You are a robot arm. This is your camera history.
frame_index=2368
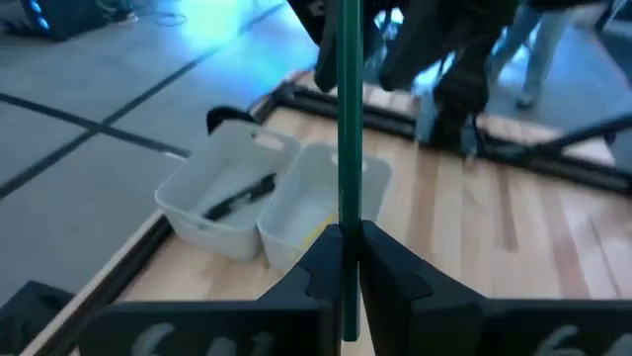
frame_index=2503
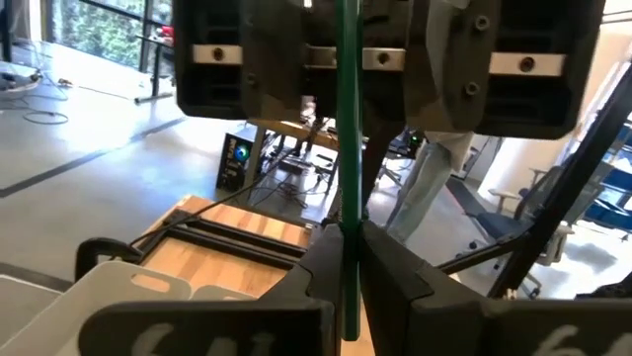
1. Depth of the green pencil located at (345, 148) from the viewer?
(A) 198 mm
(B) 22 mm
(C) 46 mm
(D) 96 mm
D
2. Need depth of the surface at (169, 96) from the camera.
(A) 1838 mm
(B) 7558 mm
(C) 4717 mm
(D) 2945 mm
C
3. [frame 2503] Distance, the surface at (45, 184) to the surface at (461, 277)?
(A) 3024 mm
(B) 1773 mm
A
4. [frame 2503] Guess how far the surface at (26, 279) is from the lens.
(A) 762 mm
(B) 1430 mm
B
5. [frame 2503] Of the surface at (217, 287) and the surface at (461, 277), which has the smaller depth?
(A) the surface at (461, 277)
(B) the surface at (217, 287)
B
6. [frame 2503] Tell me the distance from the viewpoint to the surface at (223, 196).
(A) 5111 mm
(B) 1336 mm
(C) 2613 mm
C
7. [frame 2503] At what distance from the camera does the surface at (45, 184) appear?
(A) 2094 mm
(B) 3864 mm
A
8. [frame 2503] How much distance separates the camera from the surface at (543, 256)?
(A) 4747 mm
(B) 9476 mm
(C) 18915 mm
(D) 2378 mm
D
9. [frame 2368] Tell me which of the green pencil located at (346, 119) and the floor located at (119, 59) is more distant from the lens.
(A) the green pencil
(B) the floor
B
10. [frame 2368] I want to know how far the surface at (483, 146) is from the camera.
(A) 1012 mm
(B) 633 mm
B
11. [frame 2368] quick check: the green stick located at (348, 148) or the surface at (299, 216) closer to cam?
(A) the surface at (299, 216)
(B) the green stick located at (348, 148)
B
